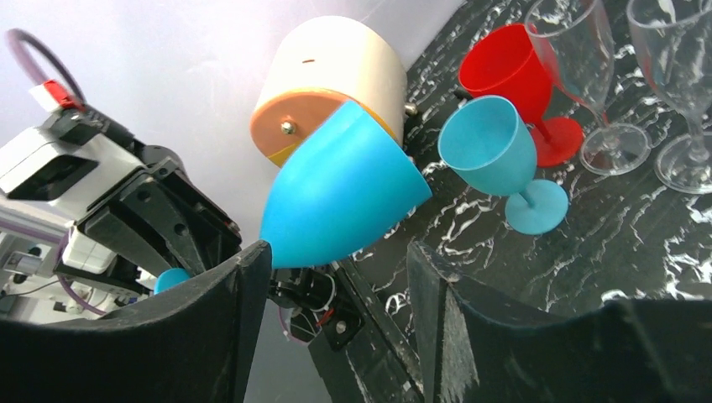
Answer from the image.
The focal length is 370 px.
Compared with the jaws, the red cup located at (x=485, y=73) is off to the right.
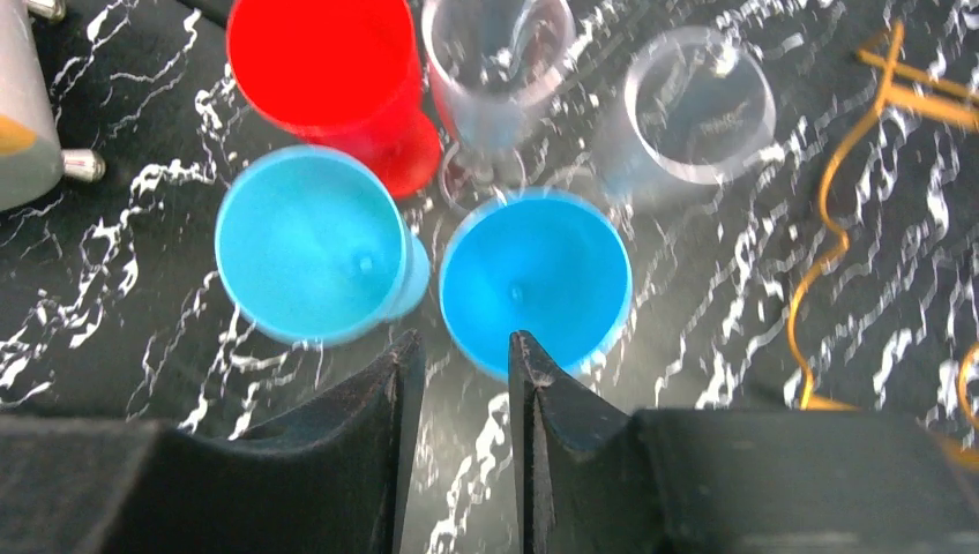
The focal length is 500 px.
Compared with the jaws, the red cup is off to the left.
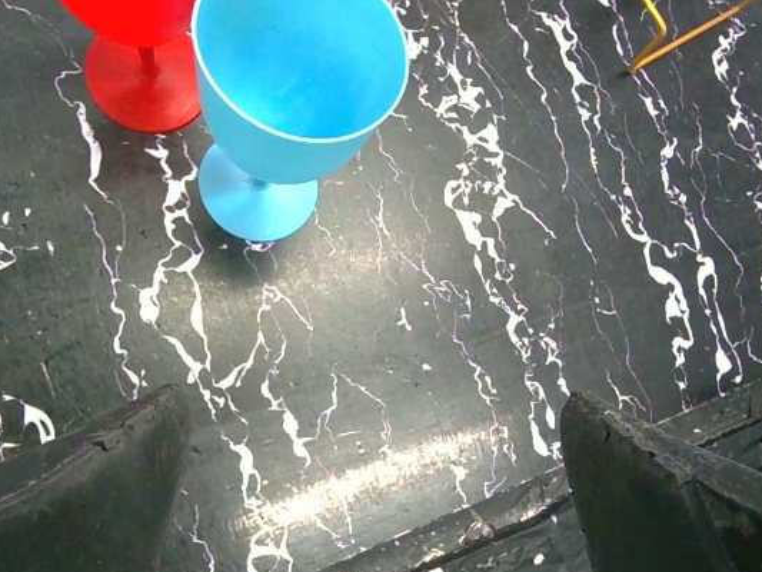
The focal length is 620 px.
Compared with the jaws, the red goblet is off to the left.
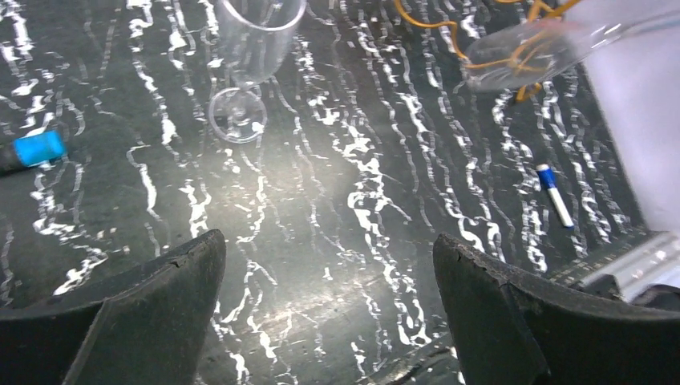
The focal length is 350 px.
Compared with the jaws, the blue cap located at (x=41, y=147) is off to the left.
